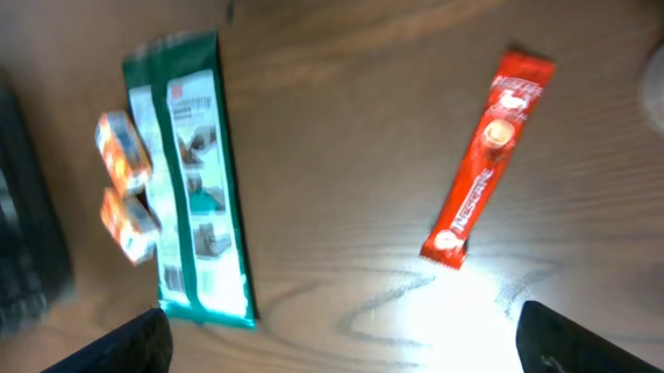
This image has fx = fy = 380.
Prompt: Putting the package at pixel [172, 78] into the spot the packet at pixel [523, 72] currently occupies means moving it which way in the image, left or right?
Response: right

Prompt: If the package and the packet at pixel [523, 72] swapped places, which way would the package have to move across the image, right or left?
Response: right

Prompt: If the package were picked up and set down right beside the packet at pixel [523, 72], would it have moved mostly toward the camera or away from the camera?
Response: toward the camera

